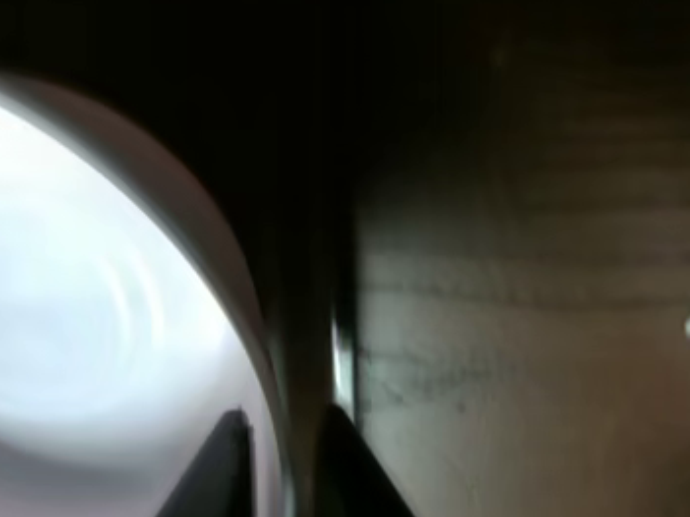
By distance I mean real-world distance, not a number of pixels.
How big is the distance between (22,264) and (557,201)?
102 millimetres

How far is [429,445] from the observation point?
0.461 feet

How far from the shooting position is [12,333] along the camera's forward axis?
12.4cm

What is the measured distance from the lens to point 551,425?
5.39 inches

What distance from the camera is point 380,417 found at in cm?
13.8

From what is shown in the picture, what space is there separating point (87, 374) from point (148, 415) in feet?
0.050

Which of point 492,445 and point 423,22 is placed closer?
point 423,22

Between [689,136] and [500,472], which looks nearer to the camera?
[689,136]

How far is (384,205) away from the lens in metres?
0.121

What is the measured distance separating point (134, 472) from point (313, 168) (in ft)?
0.241

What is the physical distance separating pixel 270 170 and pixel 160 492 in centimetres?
6.9

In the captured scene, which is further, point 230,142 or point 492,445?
point 492,445

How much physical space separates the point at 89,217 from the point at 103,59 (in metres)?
0.029

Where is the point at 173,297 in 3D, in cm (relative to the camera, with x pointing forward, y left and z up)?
(12.0, 3.3, -0.8)

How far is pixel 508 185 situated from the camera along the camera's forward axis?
0.119 metres

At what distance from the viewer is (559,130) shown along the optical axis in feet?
0.379

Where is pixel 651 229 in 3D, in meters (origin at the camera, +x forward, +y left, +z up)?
(0.121, -0.054, 0.005)

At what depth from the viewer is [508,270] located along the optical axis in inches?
4.93

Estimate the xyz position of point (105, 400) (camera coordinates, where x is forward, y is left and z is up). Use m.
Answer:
(0.129, 0.050, -0.030)

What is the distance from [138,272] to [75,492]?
0.168 feet

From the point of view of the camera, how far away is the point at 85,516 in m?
0.129
